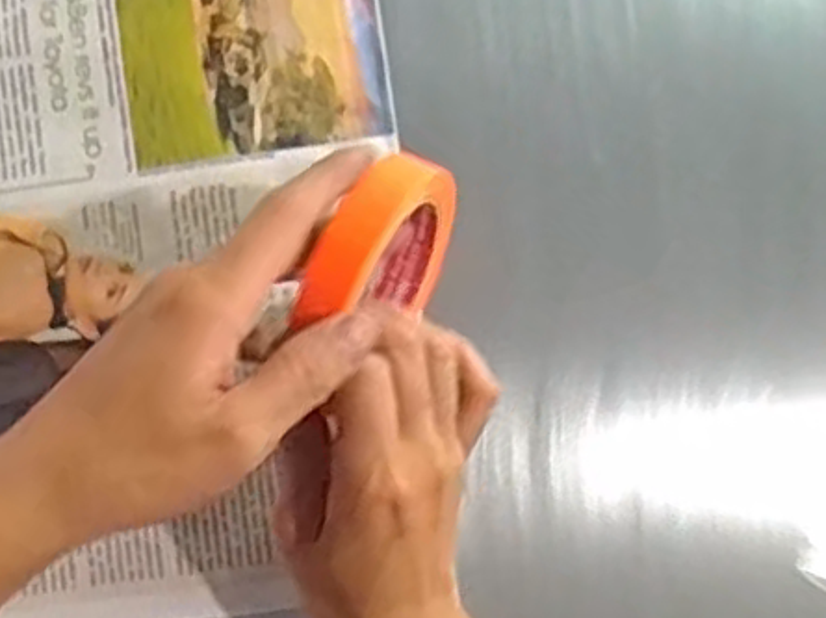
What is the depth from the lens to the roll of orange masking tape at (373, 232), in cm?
38.8
